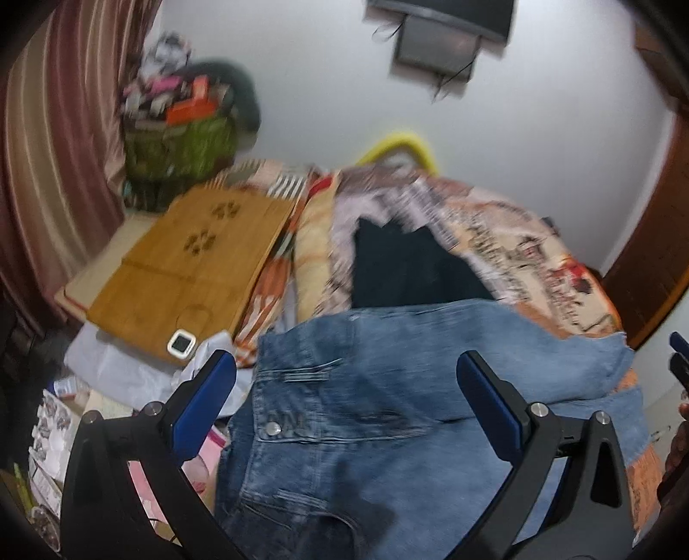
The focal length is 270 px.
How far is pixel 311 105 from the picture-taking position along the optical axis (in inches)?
47.66

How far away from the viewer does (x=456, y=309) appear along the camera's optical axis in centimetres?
33.0

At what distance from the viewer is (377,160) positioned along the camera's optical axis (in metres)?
1.389

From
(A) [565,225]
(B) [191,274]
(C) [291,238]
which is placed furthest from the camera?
(A) [565,225]

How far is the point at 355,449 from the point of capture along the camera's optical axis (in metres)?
0.235

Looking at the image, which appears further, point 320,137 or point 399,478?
point 320,137

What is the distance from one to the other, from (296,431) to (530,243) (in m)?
0.733

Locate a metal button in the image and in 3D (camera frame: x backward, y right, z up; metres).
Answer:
(273, 428), at (-0.237, -0.076, -0.157)

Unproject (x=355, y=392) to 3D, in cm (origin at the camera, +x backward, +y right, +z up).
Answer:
(-27.7, 1.0, -12.7)

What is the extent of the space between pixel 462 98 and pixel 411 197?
966 millimetres

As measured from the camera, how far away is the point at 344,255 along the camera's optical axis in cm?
50.8

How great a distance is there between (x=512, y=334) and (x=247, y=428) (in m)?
0.349

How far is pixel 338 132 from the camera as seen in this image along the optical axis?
131.1 centimetres

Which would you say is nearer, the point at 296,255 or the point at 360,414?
the point at 360,414

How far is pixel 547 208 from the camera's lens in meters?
1.404

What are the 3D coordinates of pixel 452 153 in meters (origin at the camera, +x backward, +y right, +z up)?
(-1.308, 0.605, 0.713)

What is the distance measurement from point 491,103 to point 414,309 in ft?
4.616

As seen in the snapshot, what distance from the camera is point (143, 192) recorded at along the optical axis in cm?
122.9
